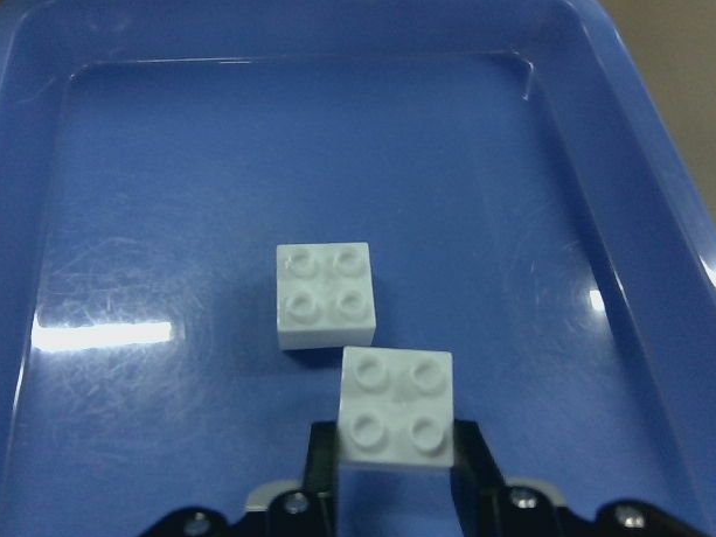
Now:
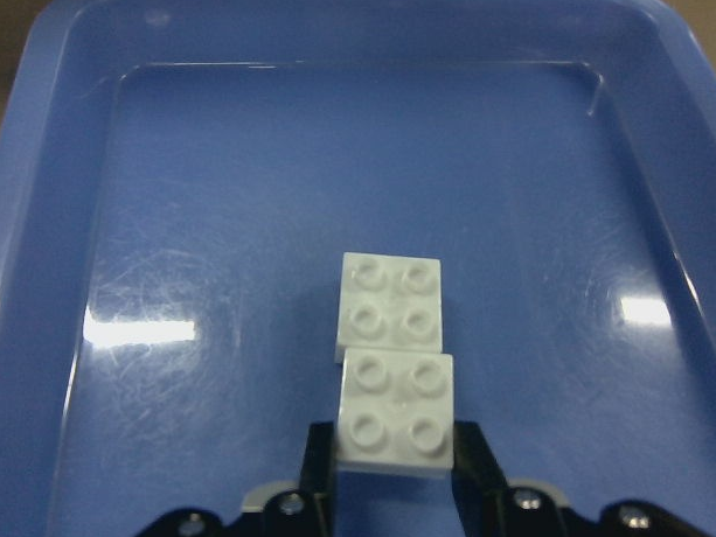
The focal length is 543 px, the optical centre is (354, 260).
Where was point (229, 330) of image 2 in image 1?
[174, 312]
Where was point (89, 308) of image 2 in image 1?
[40, 295]
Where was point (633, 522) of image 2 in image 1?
on the gripper
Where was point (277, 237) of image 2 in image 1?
[220, 223]
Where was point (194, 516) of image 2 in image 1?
on the gripper
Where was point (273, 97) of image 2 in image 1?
[218, 91]
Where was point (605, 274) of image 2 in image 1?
[530, 249]
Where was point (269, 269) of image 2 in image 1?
[212, 253]
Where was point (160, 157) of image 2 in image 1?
[108, 151]
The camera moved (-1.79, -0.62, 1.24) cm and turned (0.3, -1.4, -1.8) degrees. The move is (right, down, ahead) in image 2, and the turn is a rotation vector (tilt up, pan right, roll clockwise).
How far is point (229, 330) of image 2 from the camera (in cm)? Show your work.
Match in image 1: (174, 312)
Lens distortion: small
Corrected for the turn = (174, 312) rotated by (-0.3, 1.4, 1.8) degrees = (187, 309)
Parallax in x = 187 − 229 = -42 px
Pixels from centre = 187 − 354 = -167 px
Depth = (focal length × move right − pixels from centre × move ahead) ÷ parallax = (543 × (-1.79) − (-167) × 1.24) ÷ (-42) = (-971.97 − (-207.08)) ÷ (-42) = -764.89 ÷ (-42) = 18.2 cm
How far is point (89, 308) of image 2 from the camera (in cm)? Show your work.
Match in image 1: (40, 295)
Lens distortion: small
Corrected for the turn = (40, 295) rotated by (-0.3, 1.4, 1.8) degrees = (56, 288)
Parallax in x = 56 − 89 = -33 px
Pixels from centre = 56 − 354 = -298 px
Depth = (focal length × move right − pixels from centre × move ahead) ÷ parallax = (543 × (-1.79) − (-298) × 1.24) ÷ (-33) = (-971.97 − (-369.52)) ÷ (-33) = -602.45 ÷ (-33) = 18.3 cm
